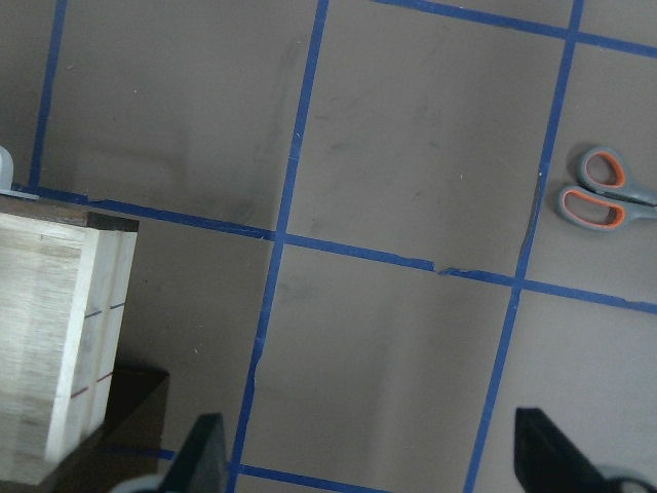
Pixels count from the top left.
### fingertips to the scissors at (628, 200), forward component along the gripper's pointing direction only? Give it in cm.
30.4

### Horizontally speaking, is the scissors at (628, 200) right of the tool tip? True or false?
True

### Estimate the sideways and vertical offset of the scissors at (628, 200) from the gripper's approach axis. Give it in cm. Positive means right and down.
[26.9, -7.2]

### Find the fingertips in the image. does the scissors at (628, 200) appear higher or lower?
Higher

